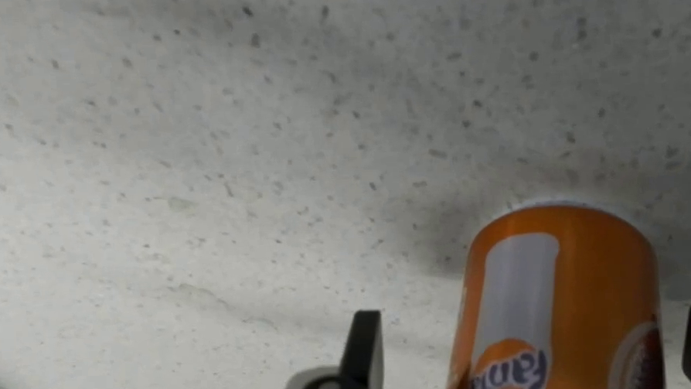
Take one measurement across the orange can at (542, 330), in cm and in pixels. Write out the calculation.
Real size: about 5.1 cm
Edges: (455, 337), (658, 323)
Size in pixels = sqrt((658 - 455)^2 + (337 - 323)^2) = 203 px
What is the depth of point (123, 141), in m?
0.166
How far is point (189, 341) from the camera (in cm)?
27.5
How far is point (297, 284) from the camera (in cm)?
21.1
